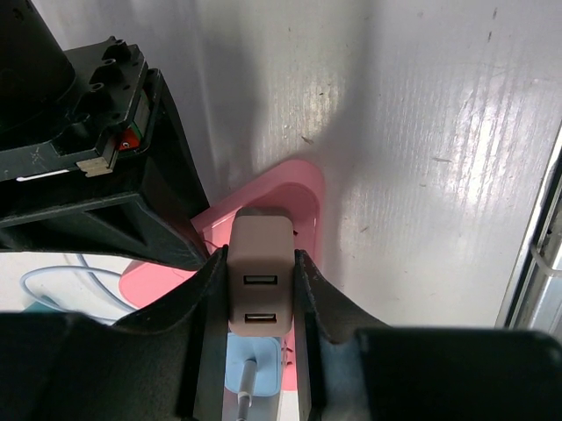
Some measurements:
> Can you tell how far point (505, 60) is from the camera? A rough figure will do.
Roughly 14 centimetres from the viewpoint.
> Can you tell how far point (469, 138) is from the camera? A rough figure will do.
Roughly 16 centimetres from the viewpoint.
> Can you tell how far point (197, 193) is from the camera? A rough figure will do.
Roughly 19 centimetres from the viewpoint.
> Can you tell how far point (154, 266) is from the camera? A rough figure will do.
Roughly 19 centimetres from the viewpoint.
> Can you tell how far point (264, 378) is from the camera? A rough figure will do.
Roughly 17 centimetres from the viewpoint.
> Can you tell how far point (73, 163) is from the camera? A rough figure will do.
Roughly 11 centimetres from the viewpoint.
